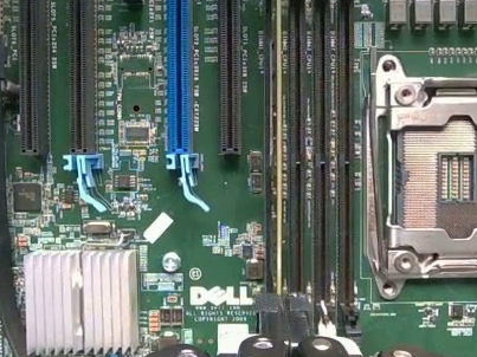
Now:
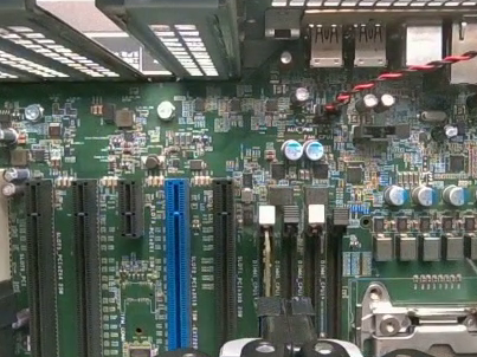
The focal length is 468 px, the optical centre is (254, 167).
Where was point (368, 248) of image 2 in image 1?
[381, 19]
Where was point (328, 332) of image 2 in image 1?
[340, 105]
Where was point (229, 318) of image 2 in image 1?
[233, 94]
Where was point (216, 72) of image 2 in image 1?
out of view
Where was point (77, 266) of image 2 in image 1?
[72, 34]
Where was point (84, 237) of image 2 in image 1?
out of view
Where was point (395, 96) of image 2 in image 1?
out of view
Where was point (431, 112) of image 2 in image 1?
out of view
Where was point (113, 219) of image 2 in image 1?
out of view
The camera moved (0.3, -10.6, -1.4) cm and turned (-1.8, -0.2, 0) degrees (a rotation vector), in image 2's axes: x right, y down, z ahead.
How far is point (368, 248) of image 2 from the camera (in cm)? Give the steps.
Same point in image 1: (381, 19)
Lens distortion: small
Without the rotation = (381, 19) rotated by (1.8, 0.2, 0) degrees = (384, 3)
Parallax in y = 3 - 248 = -245 px
Pixels from centre = 3 - 167 = -164 px
Depth = (focal length * move down - pixels from centre * move ahead) / parallax = (468 * (-10.6) - (-164) * (-1.4)) / (-245) = (-4960.8 - 229.6) / (-245) = -5190.4 / (-245) = 21.2 cm
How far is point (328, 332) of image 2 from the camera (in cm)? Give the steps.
Same point in image 1: (340, 105)
Lens distortion: small
Without the rotation = (340, 105) rotated by (1.8, 0.2, 0) degrees = (342, 90)
Parallax in y = 90 - 332 = -242 px
Pixels from centre = 90 - 167 = -77 px
Depth = (focal length * move down - pixels from centre * move ahead) / parallax = (468 * (-10.6) - (-77) * (-1.4)) / (-242) = (-4960.8 - 107.8) / (-242) = -5068.6 / (-242) = 20.9 cm
